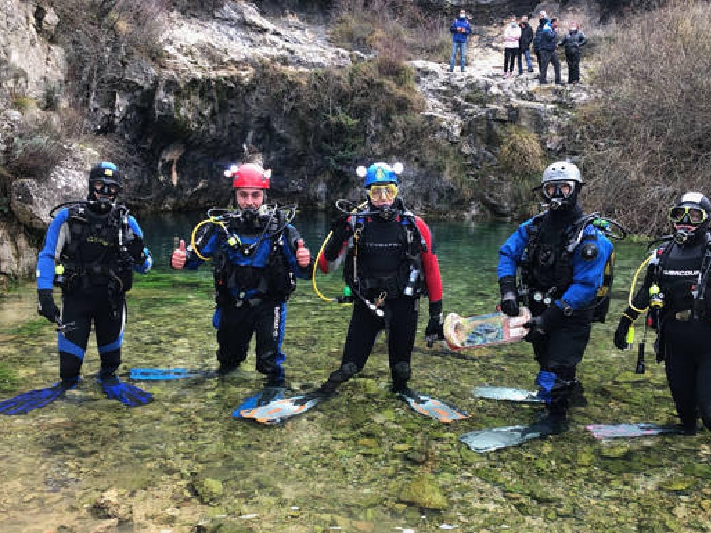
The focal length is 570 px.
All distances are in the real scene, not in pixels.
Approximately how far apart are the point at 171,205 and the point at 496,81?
14.3 metres

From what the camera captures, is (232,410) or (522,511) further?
(232,410)

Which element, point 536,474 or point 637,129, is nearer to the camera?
point 536,474

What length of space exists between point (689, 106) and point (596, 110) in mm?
4240

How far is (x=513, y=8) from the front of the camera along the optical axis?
105 feet

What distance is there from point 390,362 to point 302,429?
3.39ft

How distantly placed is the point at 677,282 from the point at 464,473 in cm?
212

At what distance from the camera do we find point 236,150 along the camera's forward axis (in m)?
22.1

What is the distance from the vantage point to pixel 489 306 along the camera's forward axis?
9.17 m

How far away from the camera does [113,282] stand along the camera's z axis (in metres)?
5.11

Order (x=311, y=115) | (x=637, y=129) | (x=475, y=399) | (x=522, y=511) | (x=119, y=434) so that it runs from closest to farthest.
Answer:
(x=522, y=511)
(x=119, y=434)
(x=475, y=399)
(x=637, y=129)
(x=311, y=115)

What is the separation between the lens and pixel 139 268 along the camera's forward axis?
17.6 ft

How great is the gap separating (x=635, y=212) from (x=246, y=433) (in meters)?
16.4

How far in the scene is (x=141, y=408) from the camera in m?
5.03

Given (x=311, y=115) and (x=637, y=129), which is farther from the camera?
(x=311, y=115)

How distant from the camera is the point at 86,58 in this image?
55.9 feet

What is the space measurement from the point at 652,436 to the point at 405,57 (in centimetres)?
2319

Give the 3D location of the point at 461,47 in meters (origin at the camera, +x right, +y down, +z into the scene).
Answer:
(4.60, -9.48, 24.42)

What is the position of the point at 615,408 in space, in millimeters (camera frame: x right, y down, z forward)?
(2383, 1302, 5089)

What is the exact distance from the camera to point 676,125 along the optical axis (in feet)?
56.8

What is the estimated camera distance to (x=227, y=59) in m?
20.4

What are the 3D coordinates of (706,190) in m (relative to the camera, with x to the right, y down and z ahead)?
(10.39, -2.24, 16.32)

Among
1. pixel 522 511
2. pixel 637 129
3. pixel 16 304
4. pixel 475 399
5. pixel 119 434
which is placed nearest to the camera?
pixel 522 511
